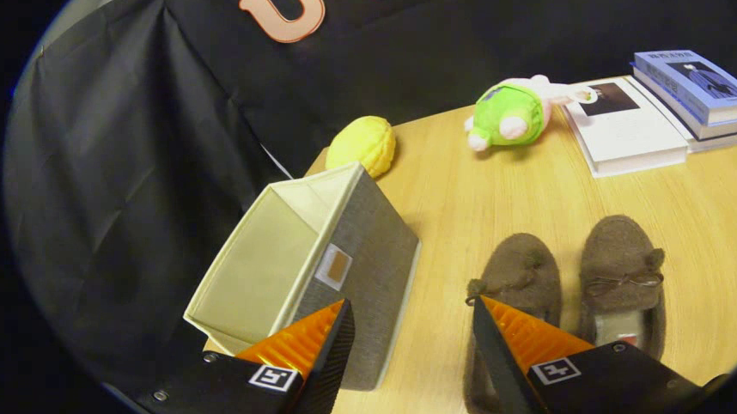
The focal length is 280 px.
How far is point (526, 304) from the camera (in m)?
0.197
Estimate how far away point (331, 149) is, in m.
0.565
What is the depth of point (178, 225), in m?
0.691
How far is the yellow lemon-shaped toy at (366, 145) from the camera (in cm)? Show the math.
Actual size ≈ 12.8 cm
Opposite edges: (333, 139), (393, 150)
Apparent size = √((393 − 333)² + (150 − 139)²) = 61 px
Distance = focal length × actual size / apparent size = 280 × 12.8 / 61 = 58.8 cm
